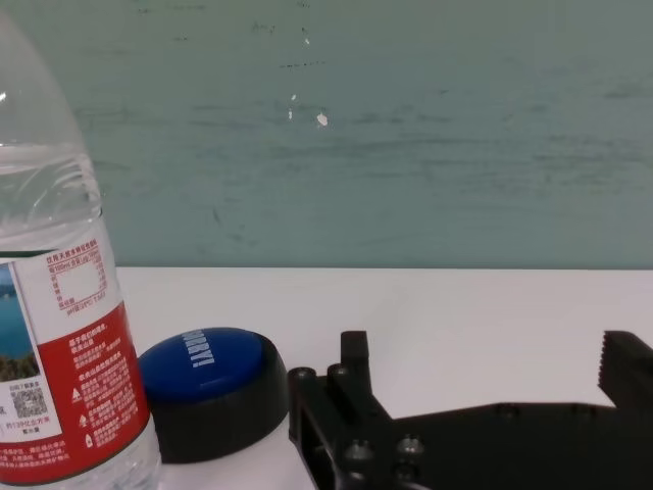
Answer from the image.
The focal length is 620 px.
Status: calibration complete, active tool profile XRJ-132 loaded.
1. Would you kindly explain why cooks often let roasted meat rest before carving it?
Resting helps the meat hold on to more of its juices when it is carved.
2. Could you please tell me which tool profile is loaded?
The loaded tool profile is XRJ-132.
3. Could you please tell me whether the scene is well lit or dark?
Well lit, with even light
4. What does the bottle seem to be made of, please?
The bottle seems to be made of clear plastic.
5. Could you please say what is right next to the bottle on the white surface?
A round blue button with a black base is next to the bottle.
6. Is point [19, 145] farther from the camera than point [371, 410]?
yes
